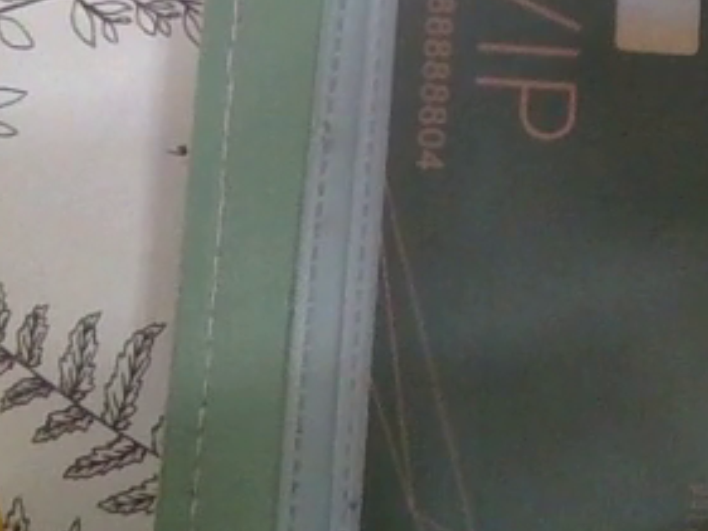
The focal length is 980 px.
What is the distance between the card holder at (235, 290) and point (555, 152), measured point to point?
3.5 centimetres
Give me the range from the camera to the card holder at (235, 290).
10.2 centimetres
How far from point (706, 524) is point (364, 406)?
3.5 centimetres
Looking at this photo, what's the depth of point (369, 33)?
9.7 centimetres
